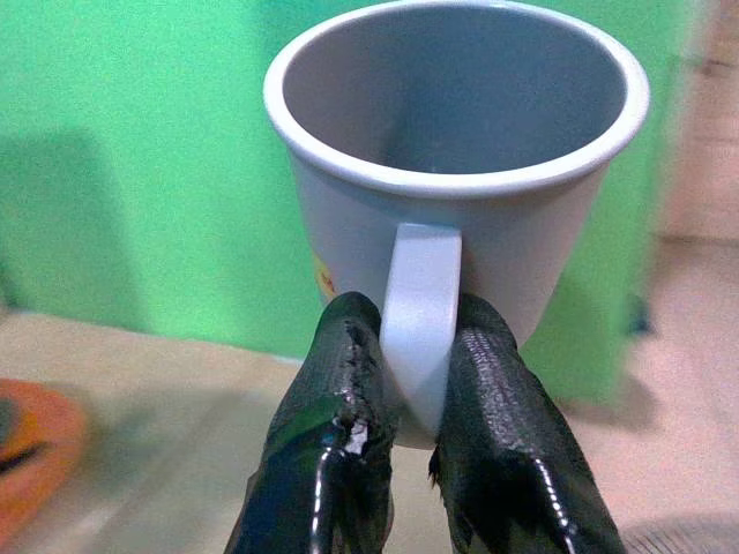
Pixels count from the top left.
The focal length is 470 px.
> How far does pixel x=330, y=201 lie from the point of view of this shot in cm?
9.6 centimeters
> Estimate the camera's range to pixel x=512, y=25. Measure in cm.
12.7 centimeters
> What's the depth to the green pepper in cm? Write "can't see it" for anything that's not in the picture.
can't see it
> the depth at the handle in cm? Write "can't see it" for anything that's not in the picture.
7.5 centimeters
